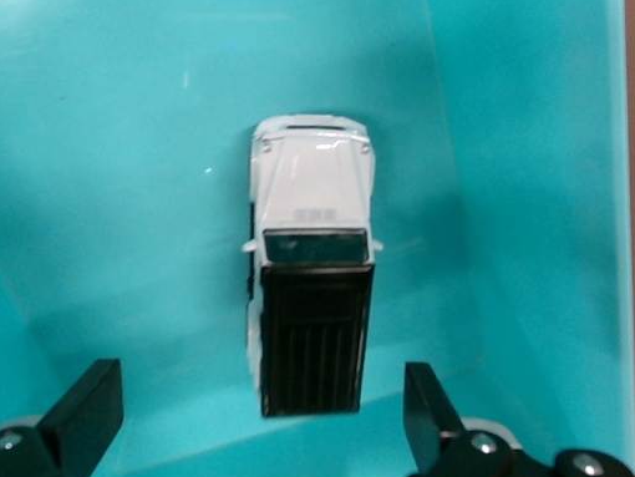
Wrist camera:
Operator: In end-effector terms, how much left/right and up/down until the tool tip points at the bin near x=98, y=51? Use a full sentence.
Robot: Getting the TCP in line with the bin takes 0.070 m left and 0.115 m up.
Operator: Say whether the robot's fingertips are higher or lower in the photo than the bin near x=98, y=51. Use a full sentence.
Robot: The robot's fingertips are lower in the photo.
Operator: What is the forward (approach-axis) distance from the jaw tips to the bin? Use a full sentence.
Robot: Depth-wise, along the approach, the bin lies in front of the fingers by 0.046 m.
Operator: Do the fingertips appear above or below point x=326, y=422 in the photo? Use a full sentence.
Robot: In the photo, the fingertips are above point x=326, y=422.
